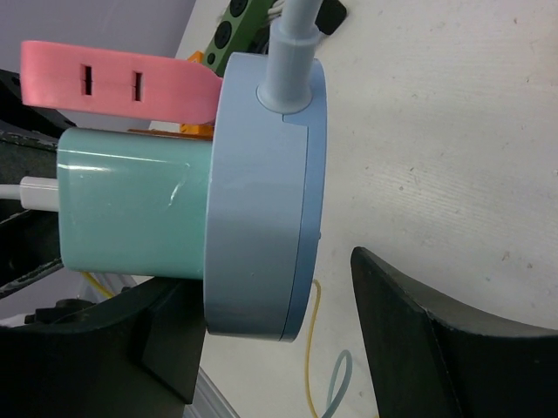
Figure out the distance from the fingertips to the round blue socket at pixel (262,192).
About 2.8 in.
